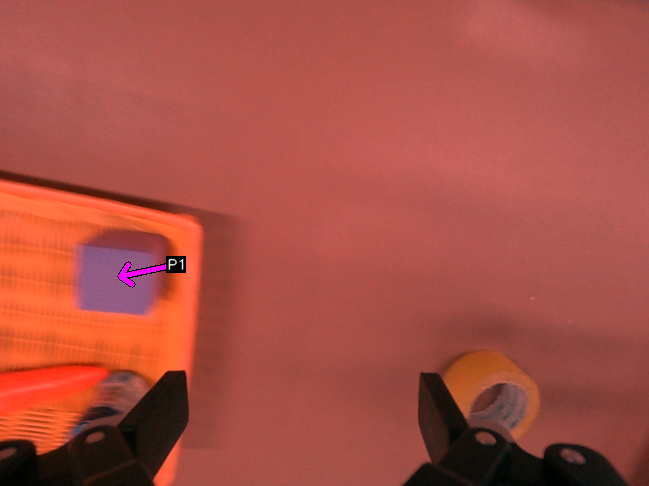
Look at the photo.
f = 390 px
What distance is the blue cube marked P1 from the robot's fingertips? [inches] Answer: roughly 9.6 inches
